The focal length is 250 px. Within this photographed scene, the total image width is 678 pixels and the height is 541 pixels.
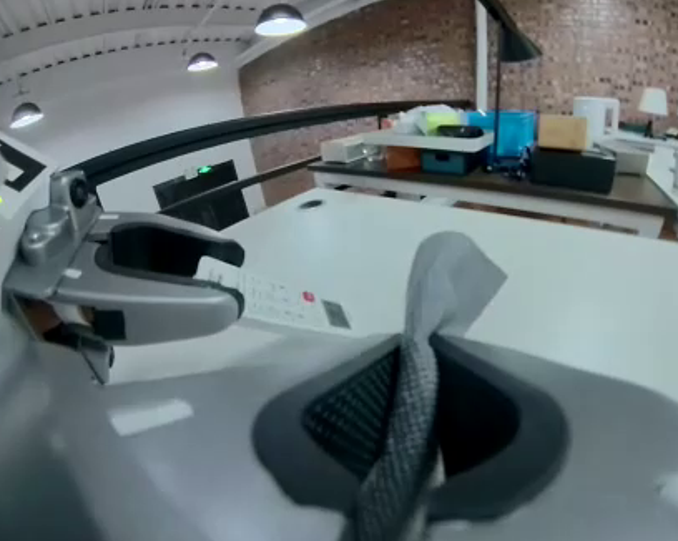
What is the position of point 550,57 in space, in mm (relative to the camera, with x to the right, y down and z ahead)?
(1777, -1872, 1147)

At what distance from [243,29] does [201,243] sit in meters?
5.34

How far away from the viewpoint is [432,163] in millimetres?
614

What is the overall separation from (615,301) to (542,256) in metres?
0.10

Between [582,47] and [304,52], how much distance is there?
12.906ft

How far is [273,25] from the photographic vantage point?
175.1 centimetres

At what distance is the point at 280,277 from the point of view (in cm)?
33.6

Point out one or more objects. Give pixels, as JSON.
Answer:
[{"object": "remote", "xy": [281, 299]}, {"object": "cloth", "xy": [409, 430]}]

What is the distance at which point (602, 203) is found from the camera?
0.32 metres

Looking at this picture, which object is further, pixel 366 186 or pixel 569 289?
pixel 366 186

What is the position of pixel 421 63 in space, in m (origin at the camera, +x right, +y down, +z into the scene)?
(0.797, -2.327, 2.107)

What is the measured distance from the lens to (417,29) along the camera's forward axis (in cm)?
188.2

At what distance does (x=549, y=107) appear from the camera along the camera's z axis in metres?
1.42

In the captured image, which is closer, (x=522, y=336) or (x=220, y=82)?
(x=522, y=336)

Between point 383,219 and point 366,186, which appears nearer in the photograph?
point 383,219

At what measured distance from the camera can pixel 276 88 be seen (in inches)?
163.91

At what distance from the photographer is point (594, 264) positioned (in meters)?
0.20

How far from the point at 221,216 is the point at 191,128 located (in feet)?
18.77
